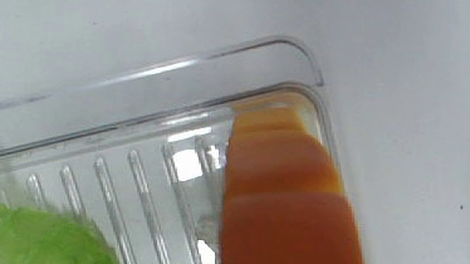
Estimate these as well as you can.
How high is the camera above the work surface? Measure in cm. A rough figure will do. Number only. 21
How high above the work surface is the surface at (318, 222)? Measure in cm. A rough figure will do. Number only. 13
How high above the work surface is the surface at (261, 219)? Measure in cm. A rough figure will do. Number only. 13
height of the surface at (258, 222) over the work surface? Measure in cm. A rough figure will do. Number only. 13
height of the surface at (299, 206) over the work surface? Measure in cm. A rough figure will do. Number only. 12
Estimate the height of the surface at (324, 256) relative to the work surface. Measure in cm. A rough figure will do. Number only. 13
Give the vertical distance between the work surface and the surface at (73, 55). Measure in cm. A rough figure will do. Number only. 0
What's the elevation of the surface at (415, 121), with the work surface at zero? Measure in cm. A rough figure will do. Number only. 0
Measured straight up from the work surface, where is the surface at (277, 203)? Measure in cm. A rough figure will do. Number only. 12
